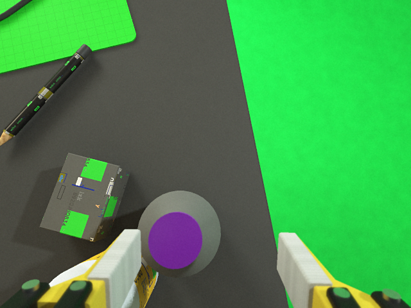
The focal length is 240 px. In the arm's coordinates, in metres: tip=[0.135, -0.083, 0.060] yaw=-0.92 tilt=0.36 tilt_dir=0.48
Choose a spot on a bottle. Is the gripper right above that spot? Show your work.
Bottle: at (179, 233)
Where the gripper would land: (205, 239)
Gap right in the picture ≈ -0.016 m
Gap up in the picture ≈ 0.006 m
Picture right, in the arm's axes = (cos(yaw), sin(yaw)) = (cos(-0.92), sin(-0.92)) = (0.606, -0.796)
Picture up, in the arm's axes = (-sin(yaw), cos(yaw)) = (0.796, 0.606)
Move = gap right * picture right + gap up * picture up = -0.016 * (0.606, -0.796) + 0.006 * (0.796, 0.606) = (-0.005, 0.016) m
Goal = tip + move = (0.135, -0.083) + (-0.005, 0.016) = (0.130, -0.067) m
Distance to move = sqrt((-0.005)^2 + 0.016^2) = 0.017 m
Lined up (within 0.02 m)? 0.017 < 0.02, so yes
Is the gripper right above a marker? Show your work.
Marker: at (45, 93)
Where the gripper would land: (205, 239)
Gap right in the picture ≈ -0.172 m
Gap up in the picture ≈ 0.136 m
Picture right, in the arm's axes = (cos(yaw), sin(yaw)) = (cos(-0.92), sin(-0.92)) = (0.606, -0.796)
Picture up, in the arm's axes = (-sin(yaw), cos(yaw)) = (0.796, 0.606)
Move = gap right * picture right + gap up * picture up = -0.172 * (0.606, -0.796) + 0.136 * (0.796, 0.606) = (0.004, 0.219) m
Goal = tip + move = (0.135, -0.083) + (0.004, 0.219) = (0.139, 0.136) m
Distance to move = sqrt(0.004^2 + 0.219^2) = 0.219 m
Lined up (within 0.02 m)? 0.219 >= 0.02, so no
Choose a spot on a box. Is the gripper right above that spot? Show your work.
Box: at (85, 198)
Where the gripper would land: (205, 239)
Gap right in the picture ≈ -0.103 m
Gap up in the picture ≈ 0.025 m
Picture right, in the arm's axes = (cos(yaw), sin(yaw)) = (cos(-0.92), sin(-0.92)) = (0.606, -0.796)
Picture up, in the arm's axes = (-sin(yaw), cos(yaw)) = (0.796, 0.606)
Move = gap right * picture right + gap up * picture up = -0.103 * (0.606, -0.796) + 0.025 * (0.796, 0.606) = (-0.043, 0.097) m
Goal = tip + move = (0.135, -0.083) + (-0.043, 0.097) = (0.092, 0.014) m
Distance to move = sqrt((-0.043)^2 + 0.097^2) = 0.106 m
Lined up (within 0.02 m)? 0.106 >= 0.02, so no
